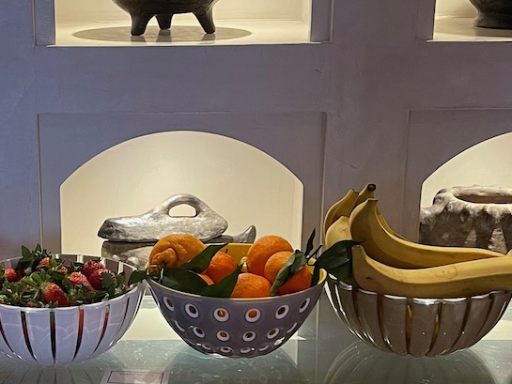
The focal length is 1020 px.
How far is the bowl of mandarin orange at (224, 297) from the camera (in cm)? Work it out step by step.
Opposite edges: (147, 282), (323, 282)
Actual span ≈ 22.3 cm
Apparent span = 323 - 147 = 176 px
Depth = focal length · actual span / apparent span = 1020 · 22.3 / 176 = 129.2 cm
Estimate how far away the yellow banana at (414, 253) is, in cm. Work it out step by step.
Opposite edges: (363, 202), (492, 258)
Actual span ≈ 18.4 cm
Apparent span = √((492 - 363)² + (258 - 202)²) = 141 px
Depth = focal length · actual span / apparent span = 1020 · 18.4 / 141 = 133.1 cm
